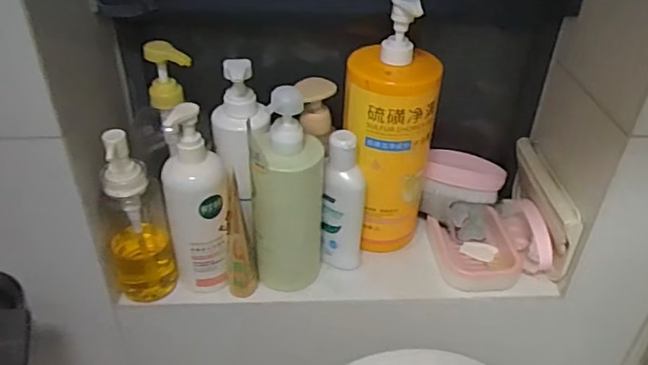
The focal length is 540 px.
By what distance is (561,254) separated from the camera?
63.5 cm

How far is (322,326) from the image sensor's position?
1282 millimetres

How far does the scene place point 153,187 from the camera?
0.59m

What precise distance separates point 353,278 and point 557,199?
267 millimetres

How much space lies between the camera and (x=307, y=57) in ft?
2.42

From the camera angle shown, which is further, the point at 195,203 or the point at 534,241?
the point at 534,241

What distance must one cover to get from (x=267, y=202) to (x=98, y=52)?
24.6 centimetres

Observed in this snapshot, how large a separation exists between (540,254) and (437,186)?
149mm

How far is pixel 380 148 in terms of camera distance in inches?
24.13

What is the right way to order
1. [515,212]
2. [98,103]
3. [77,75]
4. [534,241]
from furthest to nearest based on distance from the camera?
[515,212] > [534,241] > [98,103] > [77,75]

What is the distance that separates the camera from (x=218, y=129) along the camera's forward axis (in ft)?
2.00

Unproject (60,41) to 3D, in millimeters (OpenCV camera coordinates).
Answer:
(-243, -130, 502)

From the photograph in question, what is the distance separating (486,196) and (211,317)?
602 millimetres

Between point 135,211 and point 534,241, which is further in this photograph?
point 534,241

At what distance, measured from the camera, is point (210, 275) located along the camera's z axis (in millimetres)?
634

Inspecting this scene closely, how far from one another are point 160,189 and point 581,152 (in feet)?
1.54

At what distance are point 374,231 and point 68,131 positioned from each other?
35.9 cm

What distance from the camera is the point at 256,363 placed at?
1.19m

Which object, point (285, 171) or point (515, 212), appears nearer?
point (285, 171)

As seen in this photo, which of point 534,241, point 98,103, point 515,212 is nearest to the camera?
point 98,103

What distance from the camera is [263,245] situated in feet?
2.06

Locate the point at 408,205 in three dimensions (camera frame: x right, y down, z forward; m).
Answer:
(0.105, 0.029, 0.677)

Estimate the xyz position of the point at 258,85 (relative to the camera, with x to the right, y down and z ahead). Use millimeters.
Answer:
(-82, -122, 683)
